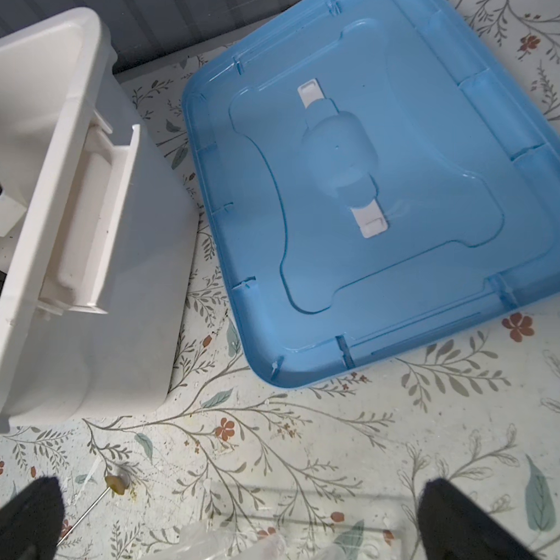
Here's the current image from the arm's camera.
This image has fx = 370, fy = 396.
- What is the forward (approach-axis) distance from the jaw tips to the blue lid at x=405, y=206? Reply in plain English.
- Depth-wise, along the approach, the blue lid at x=405, y=206 lies in front of the fingers by 21.0 cm.
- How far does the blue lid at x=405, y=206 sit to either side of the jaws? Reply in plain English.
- The lateral shift required before the jaws line up with the blue lid at x=405, y=206 is 12.7 cm right.
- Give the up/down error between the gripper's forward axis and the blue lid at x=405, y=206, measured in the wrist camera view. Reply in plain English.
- According to the wrist camera, the blue lid at x=405, y=206 sits relative to the claw's center line at 1.4 cm up.
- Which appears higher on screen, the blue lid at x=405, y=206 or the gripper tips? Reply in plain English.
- In the photo, the blue lid at x=405, y=206 appears higher than the gripper tips.
